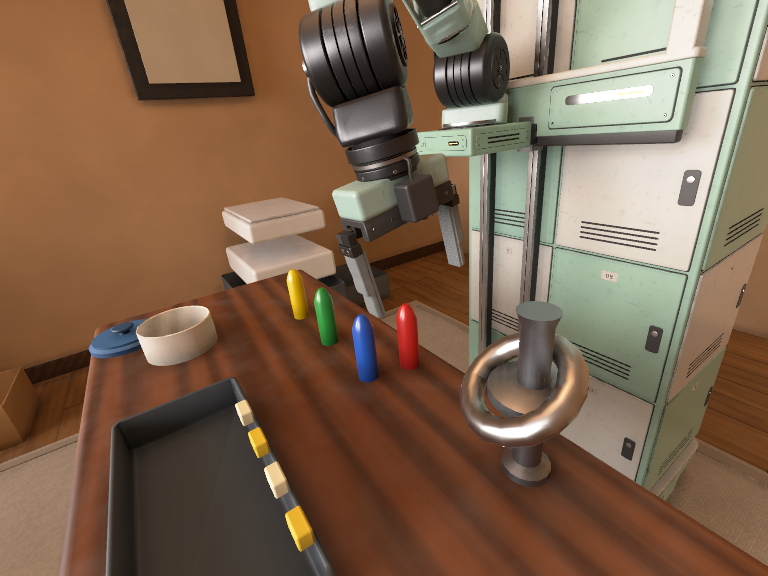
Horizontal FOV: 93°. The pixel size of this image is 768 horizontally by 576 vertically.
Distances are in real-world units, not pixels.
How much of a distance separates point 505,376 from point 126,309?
7.998ft

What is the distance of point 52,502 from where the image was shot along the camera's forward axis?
1.254 metres

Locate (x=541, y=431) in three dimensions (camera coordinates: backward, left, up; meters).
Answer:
(-0.259, -0.112, -0.102)

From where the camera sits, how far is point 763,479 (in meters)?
1.094

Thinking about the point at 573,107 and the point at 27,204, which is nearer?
the point at 573,107

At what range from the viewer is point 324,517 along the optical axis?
321 millimetres

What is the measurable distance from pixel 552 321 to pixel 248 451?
1.089 ft

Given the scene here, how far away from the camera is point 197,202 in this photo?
219.1 centimetres

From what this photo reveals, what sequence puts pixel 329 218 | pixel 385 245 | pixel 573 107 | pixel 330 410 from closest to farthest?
pixel 330 410 → pixel 573 107 → pixel 329 218 → pixel 385 245

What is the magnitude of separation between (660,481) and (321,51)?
4.142 feet

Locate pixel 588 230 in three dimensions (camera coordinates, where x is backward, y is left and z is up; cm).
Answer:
(-78.6, -44.0, 12.4)

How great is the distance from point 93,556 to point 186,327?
1.328ft

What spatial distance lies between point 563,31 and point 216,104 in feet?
6.543

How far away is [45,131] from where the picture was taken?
1.748 metres

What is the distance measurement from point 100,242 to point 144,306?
0.426 meters

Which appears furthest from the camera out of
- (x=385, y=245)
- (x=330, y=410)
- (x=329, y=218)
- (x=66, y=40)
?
(x=385, y=245)

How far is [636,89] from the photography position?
0.589 metres

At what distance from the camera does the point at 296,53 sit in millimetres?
2264

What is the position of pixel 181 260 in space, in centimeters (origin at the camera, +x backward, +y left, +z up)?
(-223.2, 123.7, 16.8)

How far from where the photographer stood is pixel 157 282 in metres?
2.193

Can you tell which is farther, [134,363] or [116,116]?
[116,116]

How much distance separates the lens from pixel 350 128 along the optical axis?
317 millimetres

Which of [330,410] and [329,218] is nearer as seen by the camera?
[330,410]
